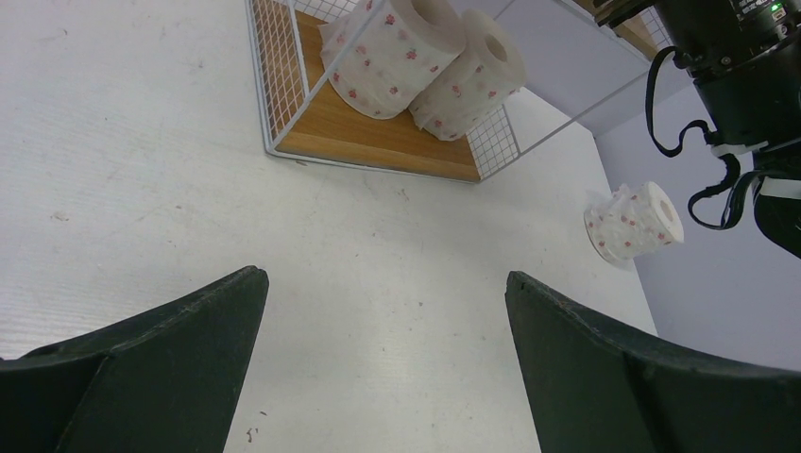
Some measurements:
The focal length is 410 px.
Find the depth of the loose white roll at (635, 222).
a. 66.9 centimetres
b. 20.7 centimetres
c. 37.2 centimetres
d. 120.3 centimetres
a
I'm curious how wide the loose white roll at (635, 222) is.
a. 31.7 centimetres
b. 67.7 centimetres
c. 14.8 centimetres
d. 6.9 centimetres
c
